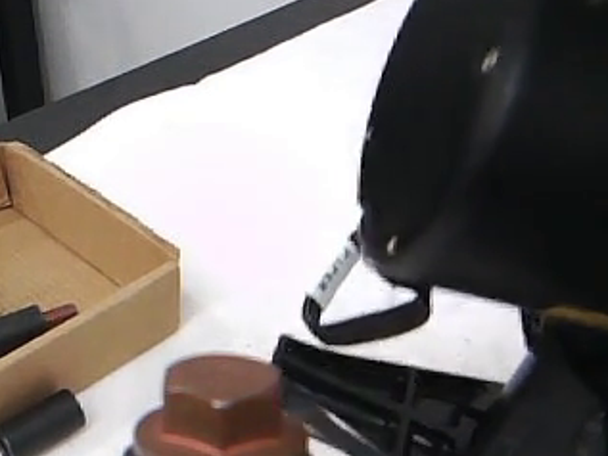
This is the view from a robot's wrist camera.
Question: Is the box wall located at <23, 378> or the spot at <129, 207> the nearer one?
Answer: The box wall located at <23, 378>

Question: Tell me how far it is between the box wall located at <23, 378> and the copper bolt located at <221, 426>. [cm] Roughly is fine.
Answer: 29 cm

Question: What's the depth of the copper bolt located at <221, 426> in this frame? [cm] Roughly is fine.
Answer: 10 cm

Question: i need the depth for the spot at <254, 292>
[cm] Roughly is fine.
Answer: 46 cm

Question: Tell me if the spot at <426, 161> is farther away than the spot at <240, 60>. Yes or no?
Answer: No

